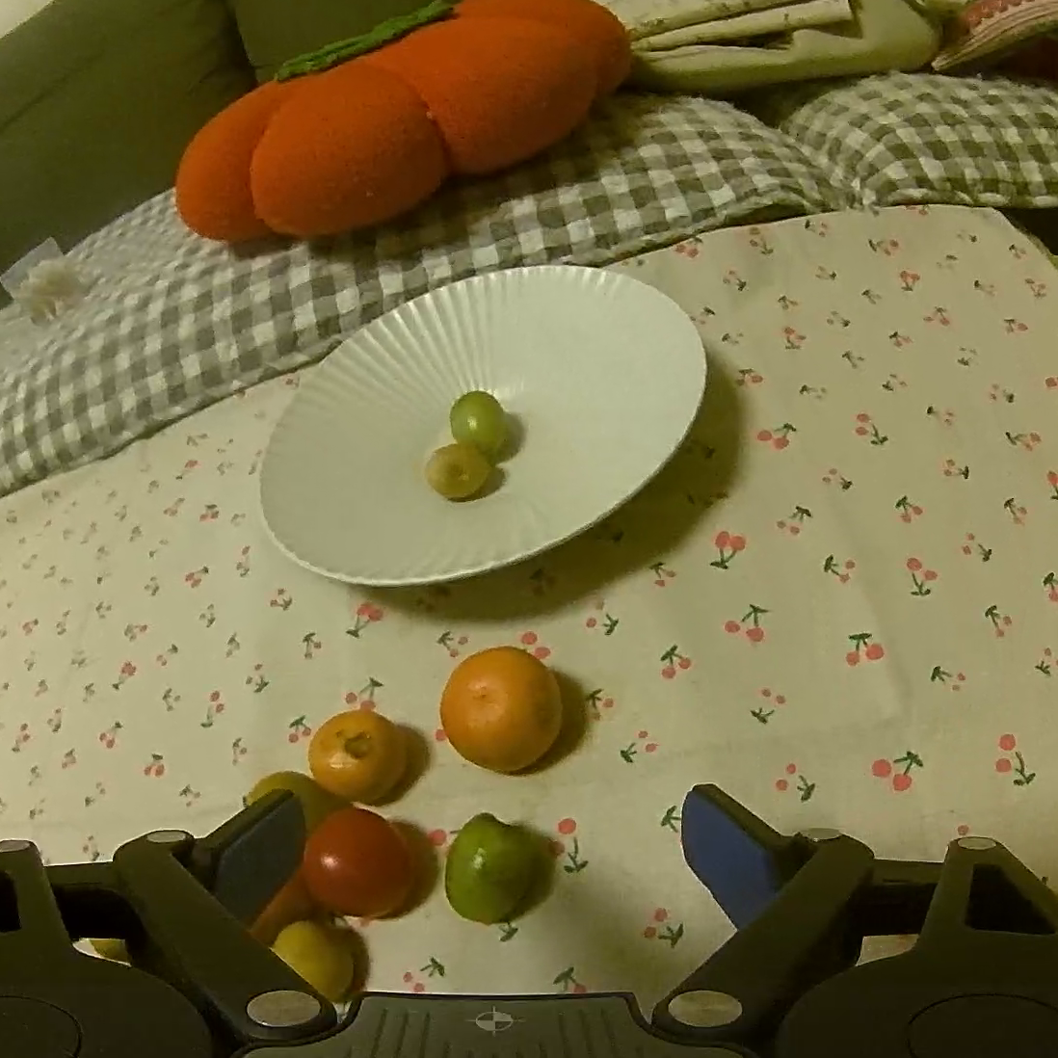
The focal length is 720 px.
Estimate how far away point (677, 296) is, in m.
0.374
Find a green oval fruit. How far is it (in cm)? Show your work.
Position in the image: (492, 858)
Edge pixels: (448, 854), (531, 889)
Span in pixels = √((531 − 448)² + (889 − 854)²) = 90 px
True span ≈ 2.9 cm
Depth = focal length × true span / span in pixels = 720 × 2.9 / 90 = 23.2 cm
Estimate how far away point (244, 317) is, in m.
0.448
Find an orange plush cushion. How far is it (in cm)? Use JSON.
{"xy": [353, 144], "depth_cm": 36.2}
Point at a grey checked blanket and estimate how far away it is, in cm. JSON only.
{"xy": [182, 322], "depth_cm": 46.0}
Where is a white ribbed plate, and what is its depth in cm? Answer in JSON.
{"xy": [594, 361], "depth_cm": 33.8}
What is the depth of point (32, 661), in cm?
39.4
